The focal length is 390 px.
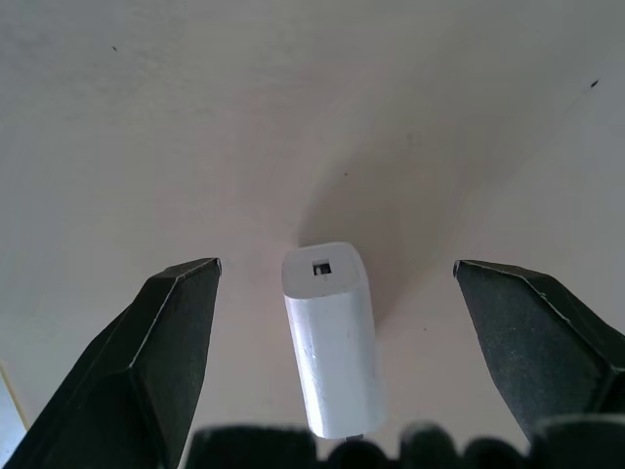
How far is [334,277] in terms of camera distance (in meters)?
0.119

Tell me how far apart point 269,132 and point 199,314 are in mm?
66

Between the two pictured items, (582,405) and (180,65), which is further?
(180,65)

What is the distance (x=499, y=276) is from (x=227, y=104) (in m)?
0.094

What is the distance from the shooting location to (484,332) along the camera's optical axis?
9.2 cm

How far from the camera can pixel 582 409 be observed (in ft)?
0.205

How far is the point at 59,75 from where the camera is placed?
11.9 cm

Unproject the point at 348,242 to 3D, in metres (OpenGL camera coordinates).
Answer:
(0.014, -0.003, -0.140)

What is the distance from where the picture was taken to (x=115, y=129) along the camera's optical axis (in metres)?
0.125

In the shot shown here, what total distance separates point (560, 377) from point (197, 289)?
0.239ft

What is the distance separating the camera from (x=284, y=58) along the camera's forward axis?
0.120 metres

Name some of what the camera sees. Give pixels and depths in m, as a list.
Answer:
- white charger (332,337): 0.114 m

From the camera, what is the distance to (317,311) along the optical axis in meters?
0.112

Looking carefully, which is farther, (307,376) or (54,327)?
(54,327)

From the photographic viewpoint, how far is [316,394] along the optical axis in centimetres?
11.9

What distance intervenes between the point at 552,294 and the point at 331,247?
0.237 feet

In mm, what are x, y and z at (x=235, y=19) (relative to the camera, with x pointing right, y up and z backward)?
(-22, 65, -116)
